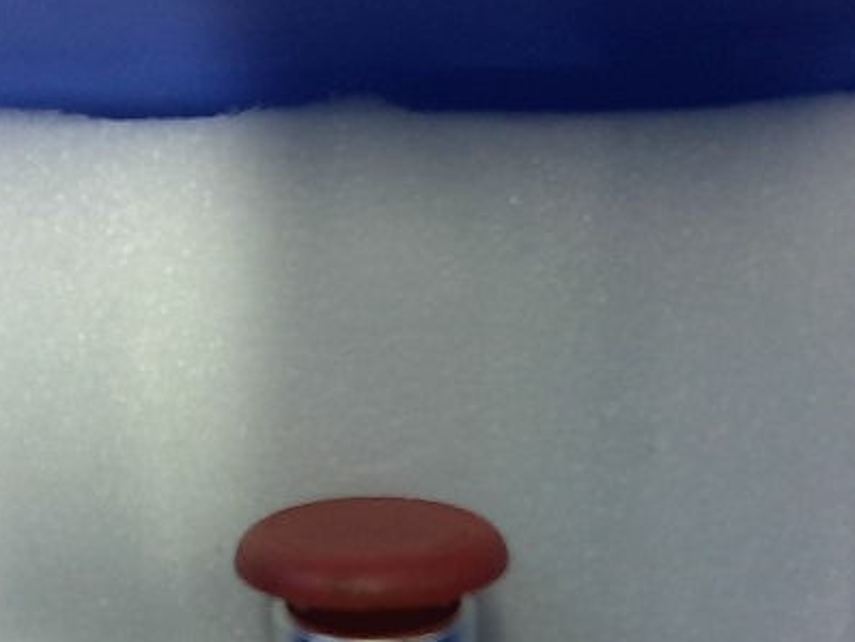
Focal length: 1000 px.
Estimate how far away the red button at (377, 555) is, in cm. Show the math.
Actual size: about 3.8 cm
Opposite edges: (235, 558), (506, 553)
Size in the image = sqrt((506 - 235)^2 + (558 - 553)^2) = 271 px
Distance from the camera = focal length * actual size / size in the image = 1000 * 3.8 / 271 = 14.0 cm
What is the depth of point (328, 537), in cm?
14.1
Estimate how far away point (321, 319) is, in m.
0.159
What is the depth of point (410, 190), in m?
0.157
